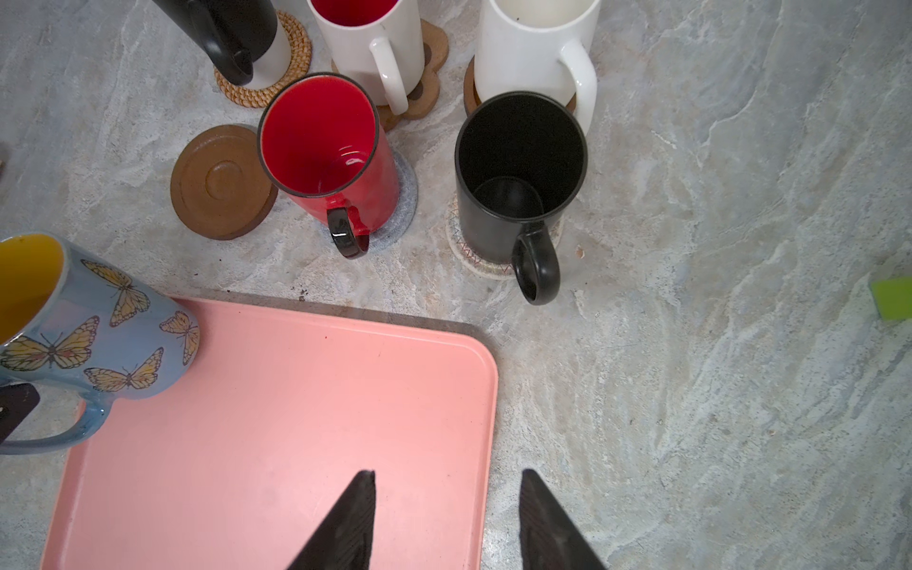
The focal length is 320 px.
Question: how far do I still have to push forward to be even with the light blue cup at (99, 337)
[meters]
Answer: ~0.128 m

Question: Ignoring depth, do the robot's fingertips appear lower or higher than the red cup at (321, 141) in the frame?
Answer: Lower

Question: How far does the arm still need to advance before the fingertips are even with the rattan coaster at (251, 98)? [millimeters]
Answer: ~333 mm

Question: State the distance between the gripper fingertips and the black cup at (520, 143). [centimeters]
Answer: ~23.2 cm

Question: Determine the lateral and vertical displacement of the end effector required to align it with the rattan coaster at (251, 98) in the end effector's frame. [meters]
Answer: 0.193 m left, 0.120 m up

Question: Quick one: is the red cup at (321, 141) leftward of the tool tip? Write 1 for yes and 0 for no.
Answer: 1

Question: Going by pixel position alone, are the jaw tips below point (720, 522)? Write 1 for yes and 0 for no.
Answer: 0

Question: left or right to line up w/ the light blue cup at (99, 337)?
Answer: Left

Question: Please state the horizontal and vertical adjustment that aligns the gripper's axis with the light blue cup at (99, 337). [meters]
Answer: 0.230 m left, 0.028 m down

